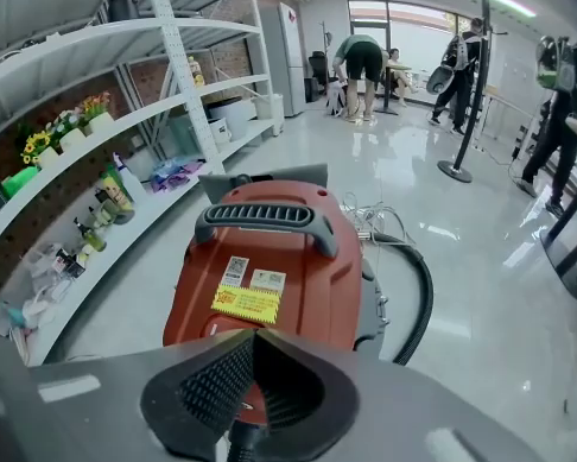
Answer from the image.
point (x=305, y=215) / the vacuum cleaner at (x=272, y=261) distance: 0.053 m.
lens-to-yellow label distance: 0.142 m.
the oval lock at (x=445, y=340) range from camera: Not in the image.
